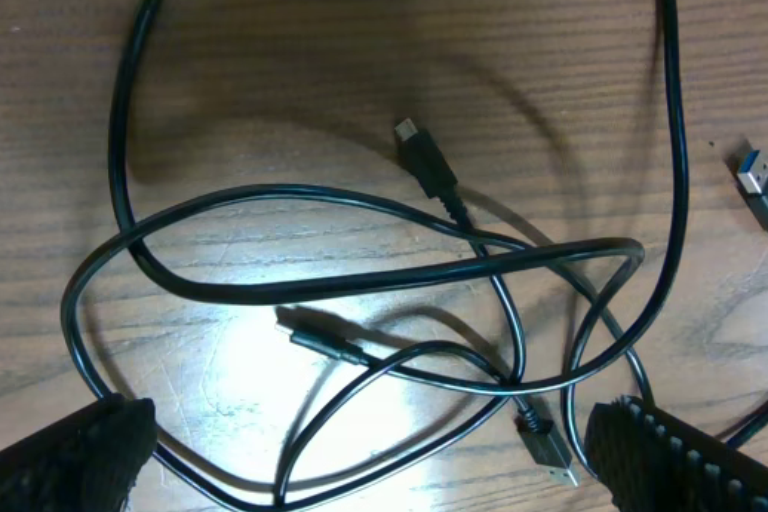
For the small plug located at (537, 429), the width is 0.6 inches.
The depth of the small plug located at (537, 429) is 7.6 inches.
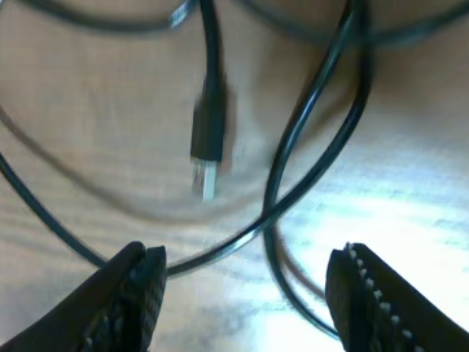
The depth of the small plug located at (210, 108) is 6.2 inches.
